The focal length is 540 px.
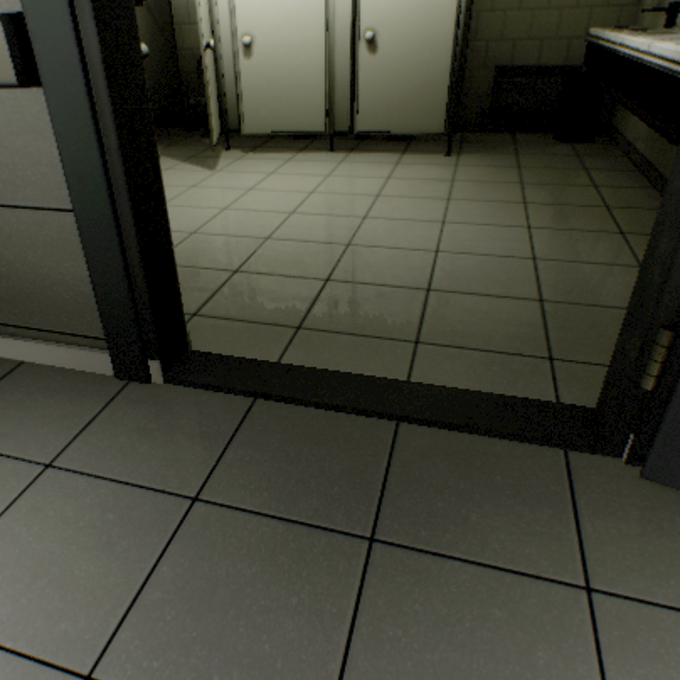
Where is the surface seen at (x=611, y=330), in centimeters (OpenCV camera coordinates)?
(110, -4, 232)

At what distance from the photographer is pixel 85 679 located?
107 centimetres

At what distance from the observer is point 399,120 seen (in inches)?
194

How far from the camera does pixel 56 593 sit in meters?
1.22

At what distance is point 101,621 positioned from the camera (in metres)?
1.17

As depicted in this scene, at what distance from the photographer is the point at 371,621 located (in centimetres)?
121

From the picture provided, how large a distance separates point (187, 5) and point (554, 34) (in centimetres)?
388

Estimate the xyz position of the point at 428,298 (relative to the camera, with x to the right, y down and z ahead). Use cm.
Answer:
(40, -19, 256)

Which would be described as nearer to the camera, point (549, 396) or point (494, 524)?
point (494, 524)

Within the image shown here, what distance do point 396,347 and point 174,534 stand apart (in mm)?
1148

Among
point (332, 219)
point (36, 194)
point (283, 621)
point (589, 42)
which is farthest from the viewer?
point (589, 42)

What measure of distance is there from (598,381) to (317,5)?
13.5 ft

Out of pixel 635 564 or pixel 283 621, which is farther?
pixel 635 564

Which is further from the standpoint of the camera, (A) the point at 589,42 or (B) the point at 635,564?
(A) the point at 589,42

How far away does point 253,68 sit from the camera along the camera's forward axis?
15.9 ft

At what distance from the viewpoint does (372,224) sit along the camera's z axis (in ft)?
11.3

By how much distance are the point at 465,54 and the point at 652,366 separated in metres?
4.97

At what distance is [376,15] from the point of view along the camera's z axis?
4.56 m

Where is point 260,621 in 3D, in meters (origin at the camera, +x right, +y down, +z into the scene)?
(-0.18, 0.63, 1.19)

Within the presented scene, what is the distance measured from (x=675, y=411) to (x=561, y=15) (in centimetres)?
519

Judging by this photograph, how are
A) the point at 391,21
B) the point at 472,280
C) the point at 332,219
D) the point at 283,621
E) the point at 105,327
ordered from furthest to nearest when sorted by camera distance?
the point at 391,21 > the point at 332,219 > the point at 472,280 > the point at 105,327 > the point at 283,621

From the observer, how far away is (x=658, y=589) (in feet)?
4.29

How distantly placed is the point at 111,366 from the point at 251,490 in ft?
2.72
